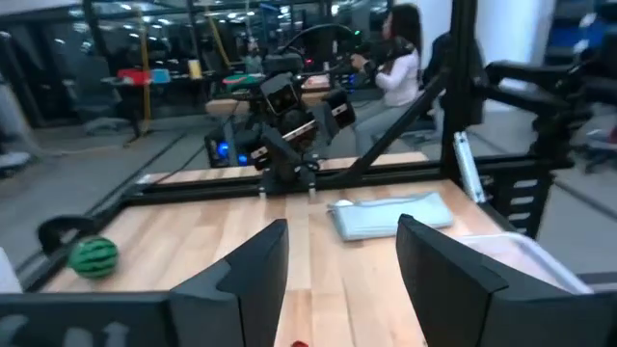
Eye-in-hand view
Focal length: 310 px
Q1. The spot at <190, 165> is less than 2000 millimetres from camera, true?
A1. No.

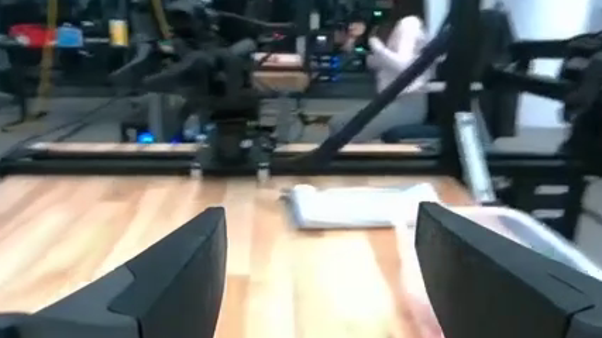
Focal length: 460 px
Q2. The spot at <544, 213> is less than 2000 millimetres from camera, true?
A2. Yes.

